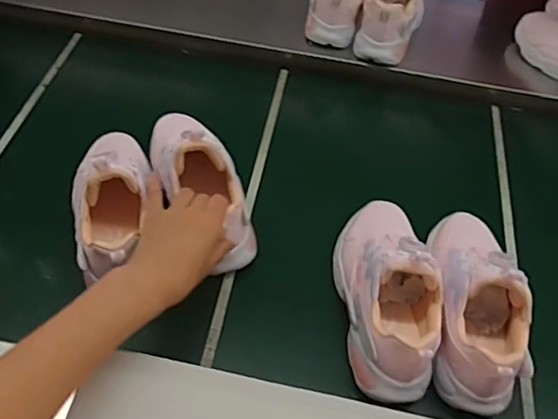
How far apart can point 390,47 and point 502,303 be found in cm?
39.5

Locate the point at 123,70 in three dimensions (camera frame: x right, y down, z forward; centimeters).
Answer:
(-23.0, -20.6, 80.9)

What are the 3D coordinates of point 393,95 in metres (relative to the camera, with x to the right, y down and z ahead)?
(0.181, -0.180, 0.865)

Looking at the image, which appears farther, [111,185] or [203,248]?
[111,185]

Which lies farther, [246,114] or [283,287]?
[283,287]

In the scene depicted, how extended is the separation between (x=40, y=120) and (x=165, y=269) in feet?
1.329

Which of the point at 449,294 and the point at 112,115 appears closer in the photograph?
the point at 449,294

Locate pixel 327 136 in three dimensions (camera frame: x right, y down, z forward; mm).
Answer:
(84, -127, 942)

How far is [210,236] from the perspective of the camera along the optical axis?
0.502 metres

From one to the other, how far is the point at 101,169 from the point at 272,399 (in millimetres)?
258

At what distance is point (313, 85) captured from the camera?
0.890 metres

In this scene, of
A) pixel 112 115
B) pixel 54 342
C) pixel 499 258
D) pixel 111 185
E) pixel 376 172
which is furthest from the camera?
pixel 376 172

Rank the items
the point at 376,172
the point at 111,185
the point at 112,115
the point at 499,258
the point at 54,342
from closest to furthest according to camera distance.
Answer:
1. the point at 54,342
2. the point at 499,258
3. the point at 111,185
4. the point at 112,115
5. the point at 376,172

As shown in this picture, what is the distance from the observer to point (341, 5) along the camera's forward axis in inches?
29.63

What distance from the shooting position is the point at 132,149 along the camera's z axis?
2.044ft

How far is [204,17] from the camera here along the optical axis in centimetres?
273.0

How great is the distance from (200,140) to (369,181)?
49.4 cm

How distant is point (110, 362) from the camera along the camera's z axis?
41.6cm

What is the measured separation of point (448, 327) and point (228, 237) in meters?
0.224

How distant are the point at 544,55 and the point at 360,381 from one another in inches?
22.64

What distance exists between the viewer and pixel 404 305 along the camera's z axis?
1.791ft

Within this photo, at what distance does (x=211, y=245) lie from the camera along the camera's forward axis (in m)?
0.501

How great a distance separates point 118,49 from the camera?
81.1cm
